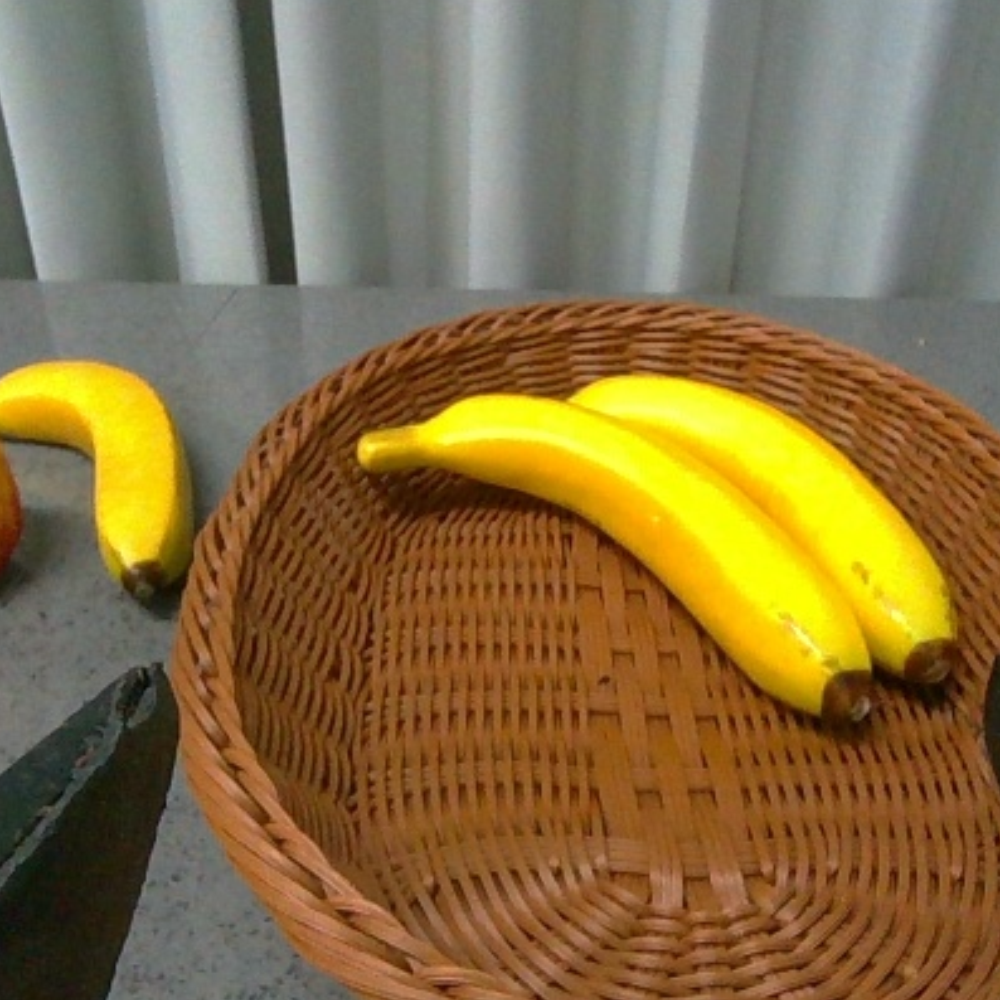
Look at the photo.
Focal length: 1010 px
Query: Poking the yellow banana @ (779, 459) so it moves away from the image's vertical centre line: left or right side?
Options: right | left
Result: left
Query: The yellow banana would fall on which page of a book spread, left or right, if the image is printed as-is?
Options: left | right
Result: right
